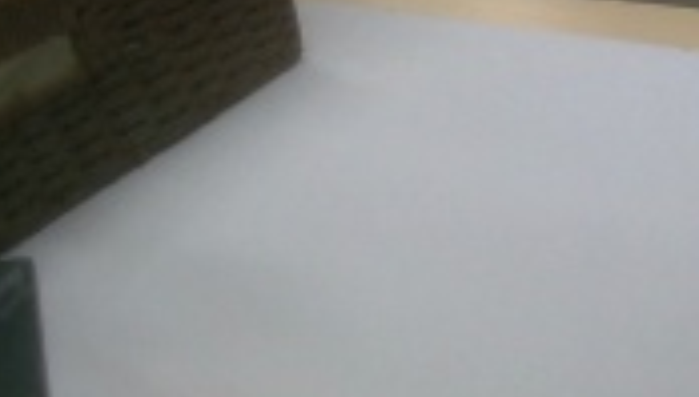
Q1. Could you estimate how far the surface at (367,46) is from the camera? [metres]
A1. 0.552 meters.

Q2. Can you tell how far the surface at (138,106) is from the camera? [metres]
A2. 0.466 meters.

Q3. is the surface at (126,386) behind the surface at (584,162) depth-wise
(yes/no)
A3. No.

Q4. farther from camera: the surface at (347,30) or the surface at (576,202)?
A4. The surface at (347,30).

Q5. What's the depth of the surface at (226,318) in this frame? [metres]
A5. 0.356 meters.

Q6. How far is the surface at (138,106) to the surface at (347,30)? [metres]
A6. 0.168 meters.

Q7. What's the distance between the surface at (576,202) and the surface at (367,46)? [metres]
A7. 0.214 meters.

